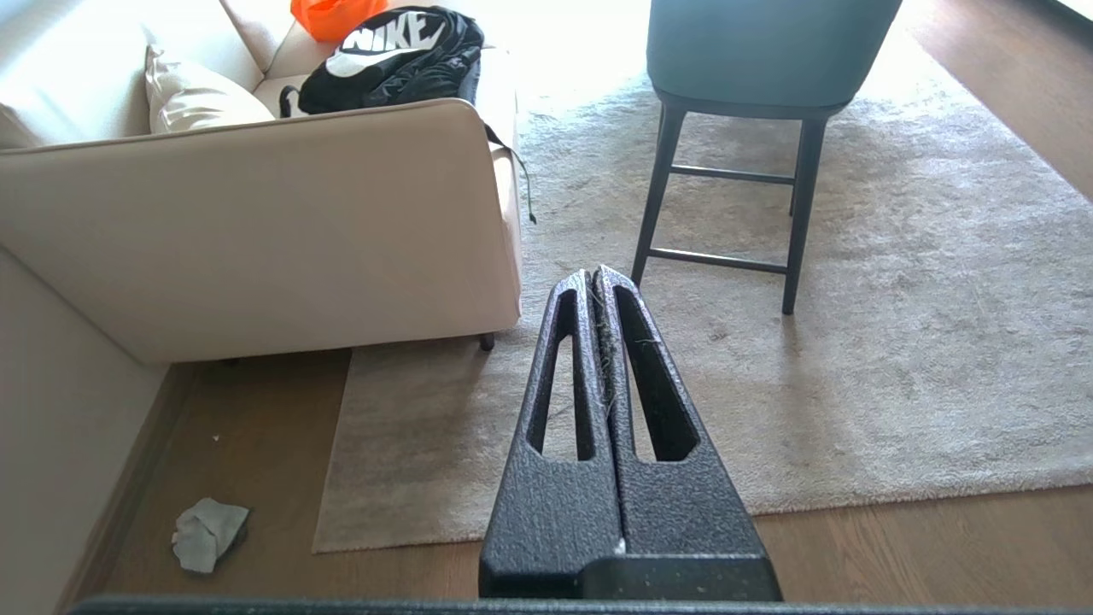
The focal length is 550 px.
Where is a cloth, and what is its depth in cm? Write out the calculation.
Location: (209, 533)
Edge pixels: (175, 528), (233, 543)
Apparent span = sqrt((233 - 175)**2 + (543 - 528)**2) = 60 px
Physical span ~ 11.6 cm
Distance from the camera = focal length * physical span / apparent span = 550 * 11.6 / 60 = 106.3 cm
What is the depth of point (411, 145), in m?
0.82
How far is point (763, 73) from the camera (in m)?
0.91
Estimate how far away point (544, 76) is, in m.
2.13
